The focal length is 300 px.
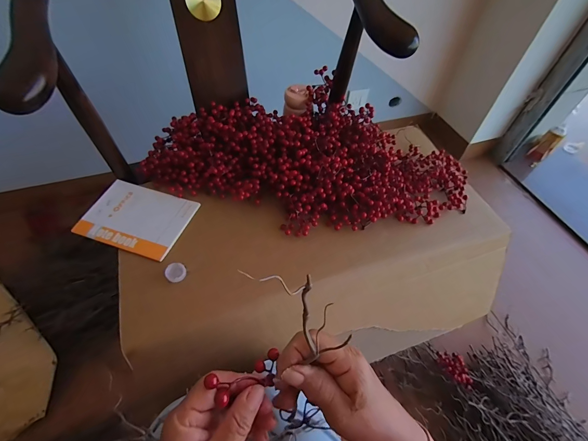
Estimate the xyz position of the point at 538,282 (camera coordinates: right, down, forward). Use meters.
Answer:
(0.920, 0.231, 1.114)

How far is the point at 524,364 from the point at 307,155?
2.671 feet

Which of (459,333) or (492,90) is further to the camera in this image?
(492,90)

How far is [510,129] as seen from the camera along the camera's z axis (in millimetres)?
1218

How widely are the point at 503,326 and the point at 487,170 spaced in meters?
0.683

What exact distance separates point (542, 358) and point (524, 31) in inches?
39.59

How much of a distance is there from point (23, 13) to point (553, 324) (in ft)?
5.246

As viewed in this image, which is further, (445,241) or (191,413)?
(445,241)

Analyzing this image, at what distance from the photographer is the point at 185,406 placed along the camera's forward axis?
227 millimetres

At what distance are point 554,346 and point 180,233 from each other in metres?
1.338

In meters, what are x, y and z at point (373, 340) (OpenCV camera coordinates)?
(0.180, 0.272, 0.673)

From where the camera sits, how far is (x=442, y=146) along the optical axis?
1.360 meters

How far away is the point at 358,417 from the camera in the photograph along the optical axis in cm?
23.1

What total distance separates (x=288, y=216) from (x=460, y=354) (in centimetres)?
63.8

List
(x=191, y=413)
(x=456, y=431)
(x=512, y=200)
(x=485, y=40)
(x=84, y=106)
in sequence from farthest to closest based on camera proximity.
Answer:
(x=512, y=200) → (x=485, y=40) → (x=456, y=431) → (x=84, y=106) → (x=191, y=413)

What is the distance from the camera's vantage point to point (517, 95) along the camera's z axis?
109.6cm

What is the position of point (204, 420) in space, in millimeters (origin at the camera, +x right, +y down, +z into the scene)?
(-69, 153, 227)

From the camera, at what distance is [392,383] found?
77.8 centimetres

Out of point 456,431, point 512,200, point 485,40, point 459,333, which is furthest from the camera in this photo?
point 512,200

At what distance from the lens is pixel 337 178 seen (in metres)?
0.565

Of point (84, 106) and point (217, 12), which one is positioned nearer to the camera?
point (84, 106)

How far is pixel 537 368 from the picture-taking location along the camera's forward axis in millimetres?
823

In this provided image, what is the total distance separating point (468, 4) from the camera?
1.070m
